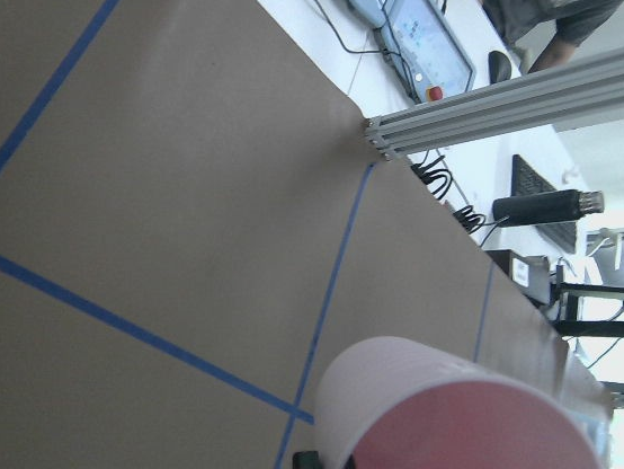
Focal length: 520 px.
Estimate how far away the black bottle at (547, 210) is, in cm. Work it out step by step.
True span ~ 6.8 cm
Edges: (546, 192), (549, 222)
Span in pixels = sqrt((549 - 546)**2 + (222 - 192)**2) = 30 px
Depth = focal length * true span / span in pixels = 520 * 6.8 / 30 = 117.9 cm
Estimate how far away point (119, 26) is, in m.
0.497
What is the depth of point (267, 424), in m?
0.566
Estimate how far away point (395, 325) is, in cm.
75.2
